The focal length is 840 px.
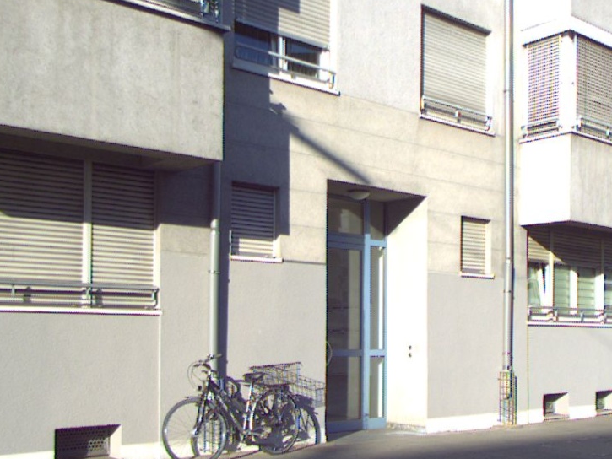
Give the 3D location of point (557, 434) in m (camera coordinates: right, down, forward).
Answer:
(3.39, 2.67, 11.08)

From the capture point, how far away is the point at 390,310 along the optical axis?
39.3 feet

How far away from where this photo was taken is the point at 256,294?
9.60 metres

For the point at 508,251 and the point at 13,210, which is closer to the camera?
the point at 13,210

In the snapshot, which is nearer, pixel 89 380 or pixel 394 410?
pixel 89 380

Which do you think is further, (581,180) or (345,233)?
(581,180)

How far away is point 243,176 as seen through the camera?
962 centimetres

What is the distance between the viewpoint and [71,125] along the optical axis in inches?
292

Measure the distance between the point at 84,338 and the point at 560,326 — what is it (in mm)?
8196

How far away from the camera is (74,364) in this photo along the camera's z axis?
812cm

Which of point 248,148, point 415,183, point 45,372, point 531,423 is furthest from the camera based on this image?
point 531,423

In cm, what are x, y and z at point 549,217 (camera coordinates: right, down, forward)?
(363, -16, 1262)

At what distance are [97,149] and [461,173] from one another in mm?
5593

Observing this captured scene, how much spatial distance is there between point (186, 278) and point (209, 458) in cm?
188

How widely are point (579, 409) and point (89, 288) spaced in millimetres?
8778

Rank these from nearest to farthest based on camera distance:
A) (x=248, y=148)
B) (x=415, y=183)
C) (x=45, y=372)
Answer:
(x=45, y=372)
(x=248, y=148)
(x=415, y=183)

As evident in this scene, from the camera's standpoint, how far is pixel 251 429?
28.8 feet

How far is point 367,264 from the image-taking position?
1185 cm

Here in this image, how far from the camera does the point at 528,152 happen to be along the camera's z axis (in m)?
13.0

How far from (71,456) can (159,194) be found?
2.77 metres

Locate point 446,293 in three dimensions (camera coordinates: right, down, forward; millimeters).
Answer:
(1955, 869, 11685)

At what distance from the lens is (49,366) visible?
794cm

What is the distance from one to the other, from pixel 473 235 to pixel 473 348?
1.60 m
